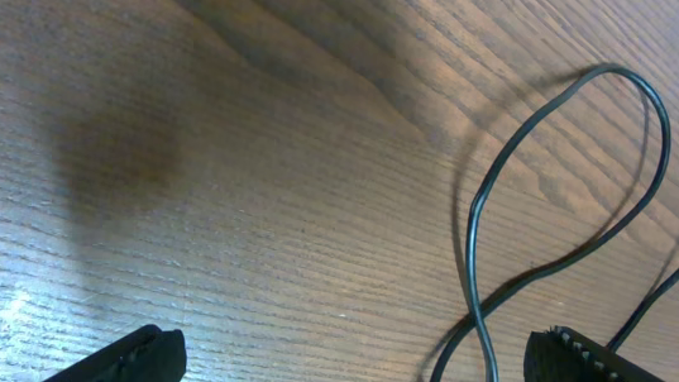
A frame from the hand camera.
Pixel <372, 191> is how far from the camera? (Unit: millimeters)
Roughly 177 millimeters from the viewpoint.

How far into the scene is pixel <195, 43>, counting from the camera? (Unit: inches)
The depth is 5.7 inches.

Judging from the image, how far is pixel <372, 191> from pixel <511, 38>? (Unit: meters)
It comes to 0.109 meters.

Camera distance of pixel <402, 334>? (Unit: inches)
It's about 7.5 inches away.

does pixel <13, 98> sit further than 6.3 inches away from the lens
no

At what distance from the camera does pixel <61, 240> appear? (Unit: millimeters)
131 millimeters, roughly.

